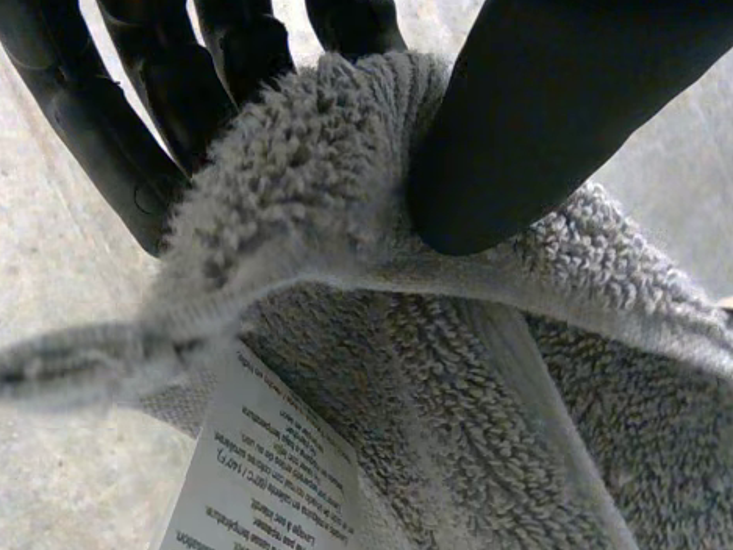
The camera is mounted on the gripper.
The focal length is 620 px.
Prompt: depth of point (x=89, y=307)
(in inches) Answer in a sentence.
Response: It's roughly 27.4 inches from the lens.

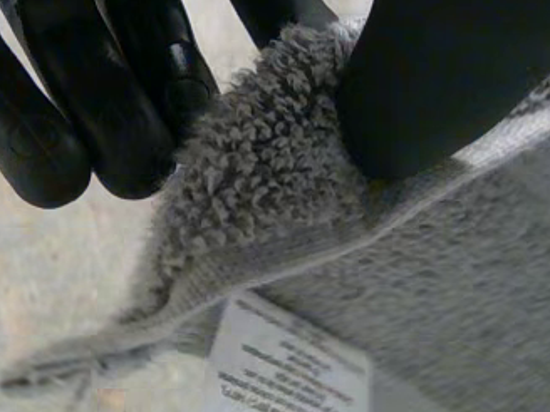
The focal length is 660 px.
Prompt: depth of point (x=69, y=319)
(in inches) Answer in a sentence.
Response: It's roughly 20.7 inches from the lens.

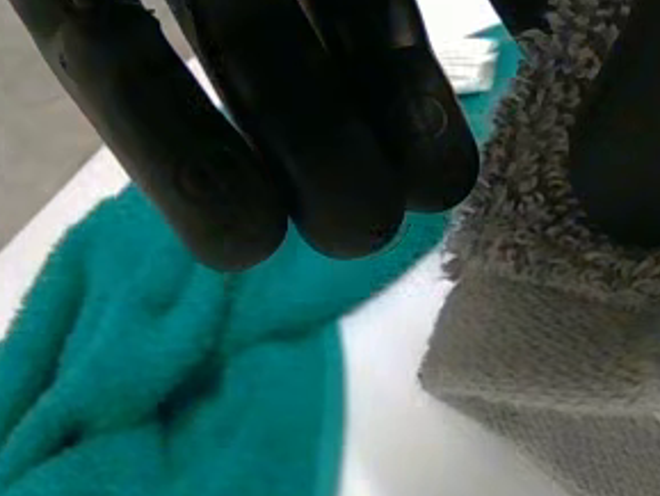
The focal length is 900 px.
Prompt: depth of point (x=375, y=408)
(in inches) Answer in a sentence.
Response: It's roughly 11.2 inches from the lens.

